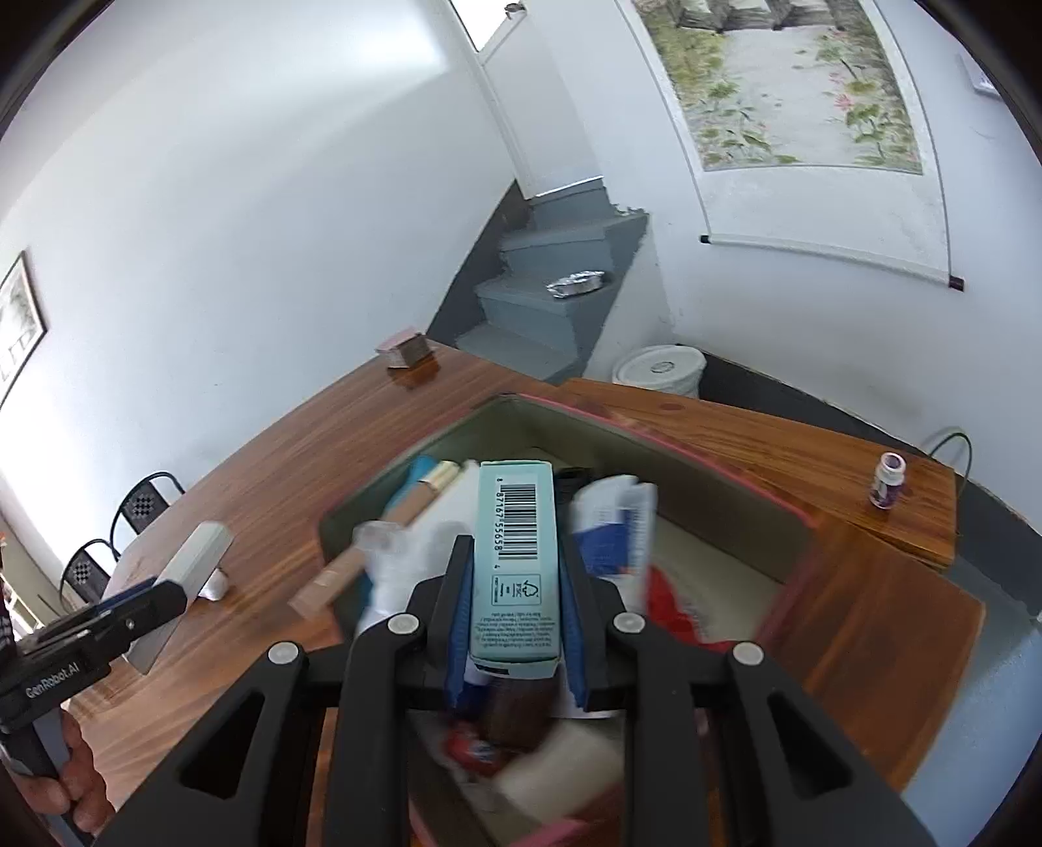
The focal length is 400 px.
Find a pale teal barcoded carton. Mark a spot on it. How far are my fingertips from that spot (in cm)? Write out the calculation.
Where the fingertips would meet: pixel (517, 558), depth ~ 12.9 cm
Pale teal barcoded carton: pixel (515, 616), depth ~ 9.1 cm
Ahead = object depth - fingertip depth = 9.1 - 12.9 = -3.8 cm
Right of the fingertips ~ -0.1 cm
Down from the fingertips ~ 0.4 cm
Distance = sqrt(ahead**2 + right**2 + down**2) = sqrt((-3.8)**2 + (-0.1)**2 + 0.4**2) = 3.8 cm
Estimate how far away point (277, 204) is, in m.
1.404
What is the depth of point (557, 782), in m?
0.101
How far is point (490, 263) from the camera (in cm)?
196.8
